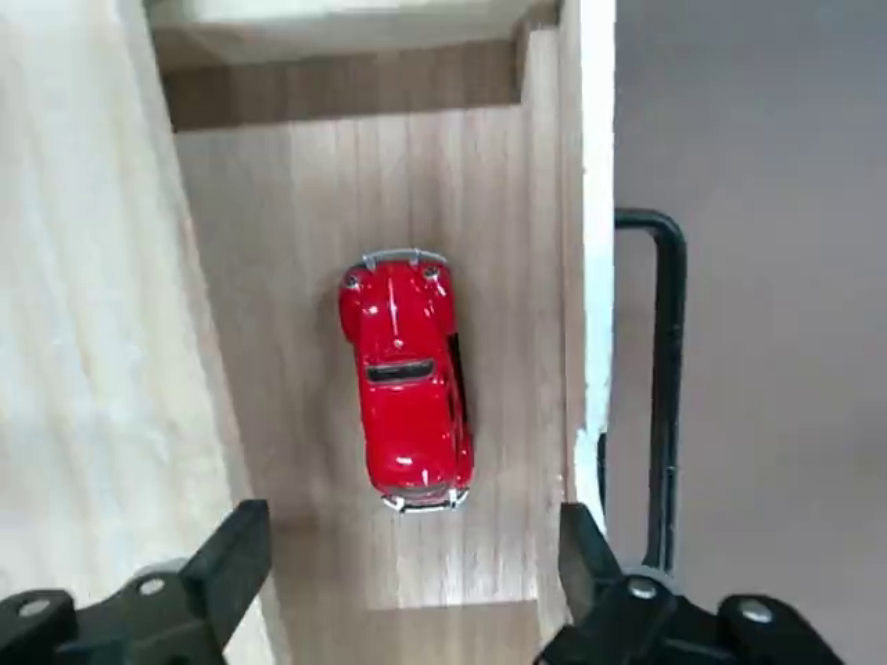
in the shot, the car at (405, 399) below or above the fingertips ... Above.
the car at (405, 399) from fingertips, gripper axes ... Left by 0.01 m, up by 0.02 m and forward by 0.05 m.
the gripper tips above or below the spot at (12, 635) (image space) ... Above.
